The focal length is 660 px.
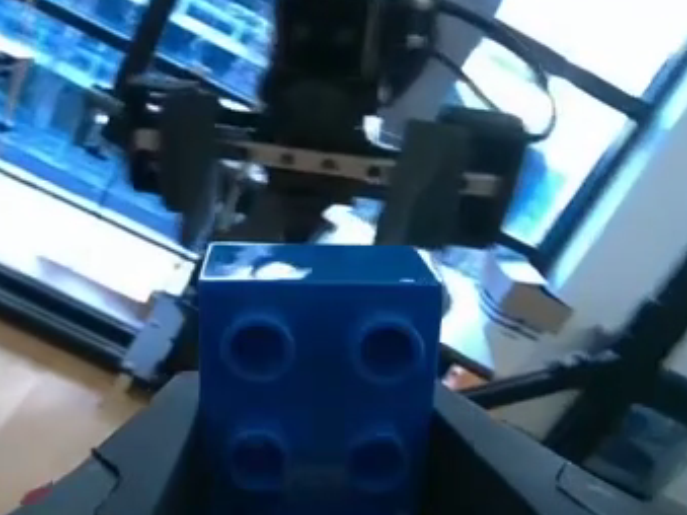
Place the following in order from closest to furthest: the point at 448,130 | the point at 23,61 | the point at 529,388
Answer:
the point at 448,130 < the point at 529,388 < the point at 23,61

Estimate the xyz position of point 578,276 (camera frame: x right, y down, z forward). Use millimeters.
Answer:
(1123, 100, 3366)

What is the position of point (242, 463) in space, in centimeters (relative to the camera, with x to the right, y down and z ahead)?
(-1.4, 2.8, 8.6)

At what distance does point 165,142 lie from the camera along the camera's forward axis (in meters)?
0.29

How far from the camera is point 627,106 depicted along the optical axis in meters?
3.48

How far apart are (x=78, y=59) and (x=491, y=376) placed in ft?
9.49

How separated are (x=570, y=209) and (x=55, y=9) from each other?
9.212 feet

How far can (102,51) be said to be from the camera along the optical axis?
3.17 meters

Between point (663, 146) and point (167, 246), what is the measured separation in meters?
2.35

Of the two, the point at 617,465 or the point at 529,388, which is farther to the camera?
the point at 617,465

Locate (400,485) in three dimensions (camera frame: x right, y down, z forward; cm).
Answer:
(0.7, 3.1, 9.0)

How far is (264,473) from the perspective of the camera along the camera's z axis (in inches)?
3.42

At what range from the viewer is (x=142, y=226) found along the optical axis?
320.9 cm

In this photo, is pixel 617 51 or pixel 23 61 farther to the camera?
pixel 617 51

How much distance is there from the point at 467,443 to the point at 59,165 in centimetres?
347.6

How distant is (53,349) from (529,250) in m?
3.36

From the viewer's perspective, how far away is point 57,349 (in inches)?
23.43

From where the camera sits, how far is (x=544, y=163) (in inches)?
141.81

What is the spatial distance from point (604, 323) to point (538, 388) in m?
2.95

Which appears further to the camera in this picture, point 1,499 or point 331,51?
point 1,499

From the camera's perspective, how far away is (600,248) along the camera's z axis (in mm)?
3329

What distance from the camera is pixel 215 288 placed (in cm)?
8.2

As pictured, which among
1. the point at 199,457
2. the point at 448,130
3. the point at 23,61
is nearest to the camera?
the point at 199,457
